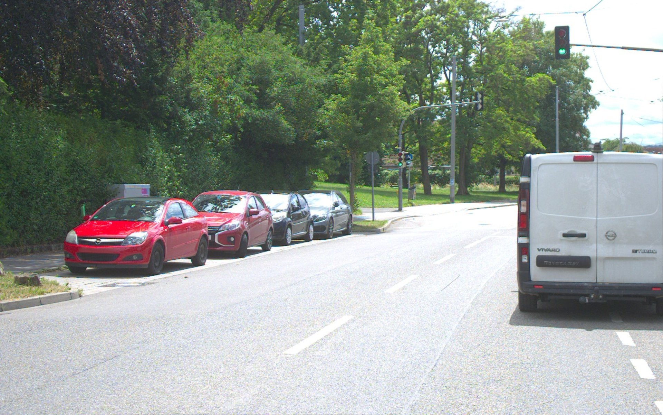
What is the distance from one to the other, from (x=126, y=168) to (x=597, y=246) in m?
18.6

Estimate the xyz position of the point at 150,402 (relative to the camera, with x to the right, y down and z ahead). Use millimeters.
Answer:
(-1272, 1403, 8414)

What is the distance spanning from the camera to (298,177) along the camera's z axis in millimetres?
46061

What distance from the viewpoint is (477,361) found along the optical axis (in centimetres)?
1057

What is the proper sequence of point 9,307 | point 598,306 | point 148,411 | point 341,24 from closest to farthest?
point 148,411 < point 598,306 < point 9,307 < point 341,24

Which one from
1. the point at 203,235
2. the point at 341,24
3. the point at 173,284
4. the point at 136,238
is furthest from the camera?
the point at 341,24

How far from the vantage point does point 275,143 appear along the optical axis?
43326mm

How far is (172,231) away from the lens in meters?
22.1

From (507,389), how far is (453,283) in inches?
357

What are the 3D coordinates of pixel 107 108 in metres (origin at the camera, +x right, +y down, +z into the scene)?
(-6.48, -2.75, 34.53)

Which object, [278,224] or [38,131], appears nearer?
[38,131]

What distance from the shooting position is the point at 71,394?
28.8 feet

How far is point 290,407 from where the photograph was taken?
27.3 feet

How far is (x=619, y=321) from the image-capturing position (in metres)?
13.7

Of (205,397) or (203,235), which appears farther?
(203,235)

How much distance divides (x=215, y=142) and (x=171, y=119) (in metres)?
2.68

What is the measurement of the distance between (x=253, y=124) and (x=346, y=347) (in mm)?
28736

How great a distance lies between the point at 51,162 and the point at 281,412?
19.6 m

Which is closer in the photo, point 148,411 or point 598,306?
point 148,411

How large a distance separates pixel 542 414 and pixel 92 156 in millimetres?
21734

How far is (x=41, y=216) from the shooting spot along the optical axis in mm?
26135

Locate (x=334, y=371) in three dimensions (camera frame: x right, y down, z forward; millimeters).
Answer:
(43, 1370, 9702)

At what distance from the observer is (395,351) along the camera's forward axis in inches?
433
